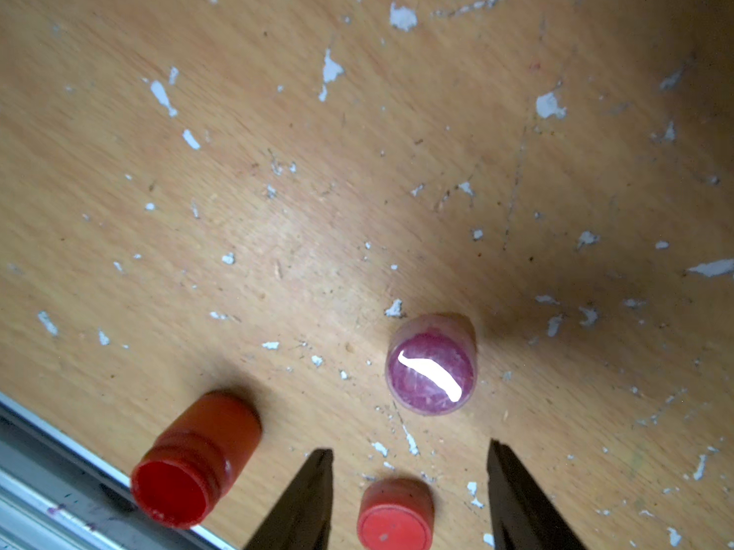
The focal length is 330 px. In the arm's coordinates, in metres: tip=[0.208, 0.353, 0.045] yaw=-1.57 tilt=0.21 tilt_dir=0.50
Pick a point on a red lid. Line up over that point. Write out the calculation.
Red lid: pixel (396, 521)
Going straight down, the gripper lands at: (411, 407)
Gap right in the image ≈ -0.005 m
Gap up in the image ≈ -0.057 m
Image right, in the arm's axes = (cos(yaw), sin(yaw)) = (cos(-1.57), sin(-1.57)) = (0.001, -1.000)
Image up, in the arm's axes = (-sin(yaw), cos(yaw)) = (1.000, 0.001)
Move = gap right × image right + gap up × image up = -0.005 × (0.001, -1.000) + (-0.057) × (1.000, 0.001) = (-0.057, 0.005) m
New position = tip + move = (0.208, 0.353) + (-0.057, 0.005) = (0.151, 0.358) m
Distance to move = √((-0.057)² + 0.005²) = 0.057 m
Lined up already (within 0.02 m)? 0.057 ≥ 0.02, so no
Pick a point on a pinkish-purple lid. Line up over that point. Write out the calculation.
Pinkish-purple lid: pixel (431, 364)
Going straight down, the gripper lands at: (411, 407)
Gap right in the image ≈ 0.007 m
Gap up in the image ≈ 0.017 m
Image right, in the arm's axes = (cos(yaw), sin(yaw)) = (cos(-1.57), sin(-1.57)) = (0.001, -1.000)
Image up, in the arm's axes = (-sin(yaw), cos(yaw)) = (1.000, 0.001)
Move = gap right × image right + gap up × image up = 0.007 × (0.001, -1.000) + 0.017 × (1.000, 0.001) = (0.017, -0.007) m
New position = tip + move = (0.208, 0.353) + (0.017, -0.007) = (0.225, 0.346) m
Distance to move = √(0.017² + (-0.007)²) = 0.018 m
Lined up already (within 0.02 m)? 0.018 < 0.02, so yes
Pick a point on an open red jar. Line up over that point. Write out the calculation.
Open red jar: pixel (198, 470)
Going straight down, the gripper lands at: (411, 407)
Gap right in the image ≈ -0.074 m
Gap up in the image ≈ -0.020 m
Image right, in the arm's axes = (cos(yaw), sin(yaw)) = (cos(-1.57), sin(-1.57)) = (0.001, -1.000)
Image up, in the arm's axes = (-sin(yaw), cos(yaw)) = (1.000, 0.001)
Move = gap right × image right + gap up × image up = -0.074 × (0.001, -1.000) + (-0.020) × (1.000, 0.001) = (-0.020, 0.074) m
New position = tip + move = (0.208, 0.353) + (-0.020, 0.074) = (0.188, 0.427) m
Distance to move = √((-0.020)² + 0.074²) = 0.077 m
Lined up already (within 0.02 m)? 0.077 ≥ 0.02, so no
